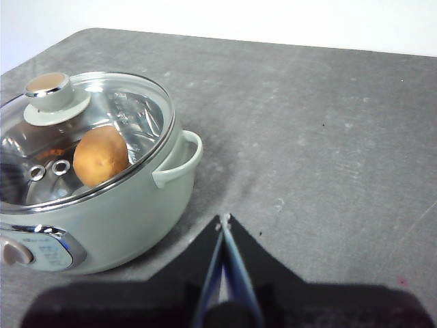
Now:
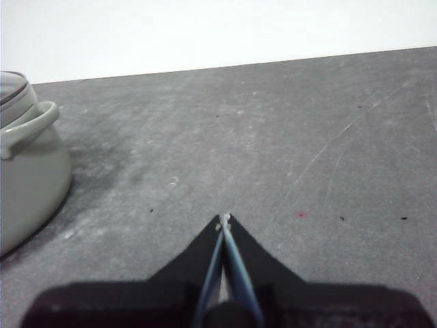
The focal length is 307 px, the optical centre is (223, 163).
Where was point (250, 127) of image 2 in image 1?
[359, 151]
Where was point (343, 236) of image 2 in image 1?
out of view
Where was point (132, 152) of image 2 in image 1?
[239, 154]
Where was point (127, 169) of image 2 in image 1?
[236, 176]
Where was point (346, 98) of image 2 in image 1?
out of view
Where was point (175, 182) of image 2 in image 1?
[281, 205]
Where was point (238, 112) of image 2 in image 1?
[346, 125]
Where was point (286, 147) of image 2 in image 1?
[395, 191]
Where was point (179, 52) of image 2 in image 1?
[288, 24]
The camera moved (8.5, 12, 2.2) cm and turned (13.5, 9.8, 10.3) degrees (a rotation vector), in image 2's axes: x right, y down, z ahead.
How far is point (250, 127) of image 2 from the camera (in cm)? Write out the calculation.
In image 1: (359, 151)
Lens distortion: small
Without the rotation = (359, 151) rotated by (-13.5, -9.8, -10.3) degrees = (303, 204)
Shift in y = 204 - 127 = 77 px
Pixels from centre = 204 - 163 = 41 px
Depth = (focal length · move down - pixels from centre · move ahead) / shift = (307 · 12 - 41 · 2.2) / 77 = (3684 - 90.2) / 77 = 3593.8 / 77 = 46.7 cm
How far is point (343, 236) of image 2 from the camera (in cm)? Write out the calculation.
In image 1: out of view, so can't triangulate
Depth by eye ≈ 26.9 cm
